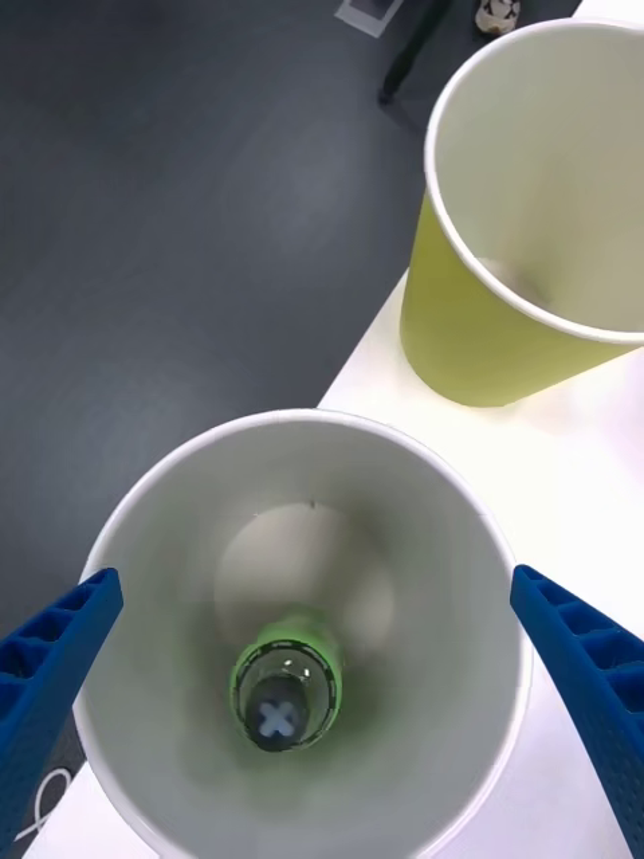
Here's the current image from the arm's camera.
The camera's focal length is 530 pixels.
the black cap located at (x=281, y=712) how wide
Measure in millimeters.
32 mm
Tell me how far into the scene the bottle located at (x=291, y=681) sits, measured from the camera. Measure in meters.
0.280 m
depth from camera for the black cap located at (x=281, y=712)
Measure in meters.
0.264 m
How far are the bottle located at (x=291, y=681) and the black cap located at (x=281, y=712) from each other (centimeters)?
1.9 cm
